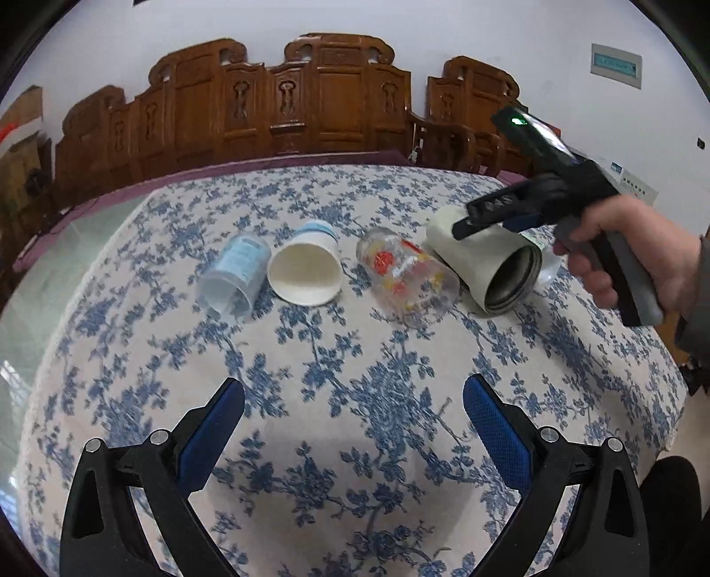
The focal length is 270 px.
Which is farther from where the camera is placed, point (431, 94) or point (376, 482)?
point (431, 94)

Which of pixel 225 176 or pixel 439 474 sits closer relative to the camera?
pixel 439 474

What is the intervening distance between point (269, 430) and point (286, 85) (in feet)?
4.442

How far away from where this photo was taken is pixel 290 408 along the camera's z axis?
7.57 inches

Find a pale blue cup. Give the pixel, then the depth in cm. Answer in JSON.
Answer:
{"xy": [235, 275], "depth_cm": 22.1}

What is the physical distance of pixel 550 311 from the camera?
0.290m

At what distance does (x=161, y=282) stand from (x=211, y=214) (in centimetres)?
18.7

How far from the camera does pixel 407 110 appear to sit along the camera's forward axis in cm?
109.6

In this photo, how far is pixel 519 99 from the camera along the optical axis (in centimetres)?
108.5

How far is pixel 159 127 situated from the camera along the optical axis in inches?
34.35

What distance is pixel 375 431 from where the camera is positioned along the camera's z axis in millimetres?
184

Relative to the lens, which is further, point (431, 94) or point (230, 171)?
point (431, 94)

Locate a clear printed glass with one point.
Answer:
(406, 278)

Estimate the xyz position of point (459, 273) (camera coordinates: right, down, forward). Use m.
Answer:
(0.116, -0.031, 0.285)

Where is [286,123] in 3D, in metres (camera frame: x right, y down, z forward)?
(-0.313, -0.825, 1.039)

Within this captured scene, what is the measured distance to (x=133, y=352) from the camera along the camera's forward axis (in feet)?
0.675

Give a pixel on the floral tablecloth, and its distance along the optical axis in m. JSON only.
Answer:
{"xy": [355, 391], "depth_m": 0.207}

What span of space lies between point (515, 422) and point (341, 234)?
1.098ft

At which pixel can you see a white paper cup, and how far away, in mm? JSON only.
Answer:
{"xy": [306, 271], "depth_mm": 254}

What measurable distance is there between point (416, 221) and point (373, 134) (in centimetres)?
98.6

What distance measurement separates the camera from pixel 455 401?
7.99 inches
